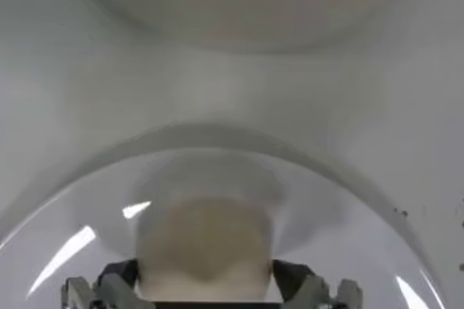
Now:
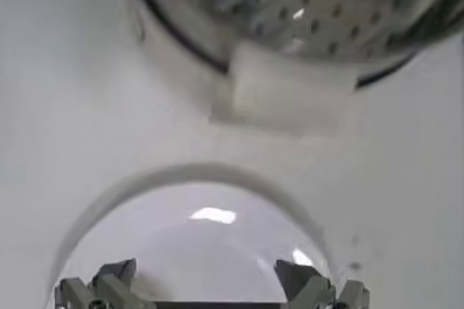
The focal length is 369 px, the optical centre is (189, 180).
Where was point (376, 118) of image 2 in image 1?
out of view
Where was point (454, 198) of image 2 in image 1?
out of view
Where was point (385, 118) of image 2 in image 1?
out of view
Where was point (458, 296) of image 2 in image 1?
out of view
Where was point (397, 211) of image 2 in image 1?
out of view
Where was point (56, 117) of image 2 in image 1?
out of view
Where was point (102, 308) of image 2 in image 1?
on the gripper
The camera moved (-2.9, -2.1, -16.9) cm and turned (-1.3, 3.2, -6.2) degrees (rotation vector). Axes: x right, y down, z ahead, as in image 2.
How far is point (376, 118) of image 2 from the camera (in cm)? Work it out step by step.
In image 1: out of view, so can't triangulate
Depth by eye: about 44.2 cm
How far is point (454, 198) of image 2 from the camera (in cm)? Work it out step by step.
In image 1: out of view, so can't triangulate
Depth by eye: about 44.1 cm
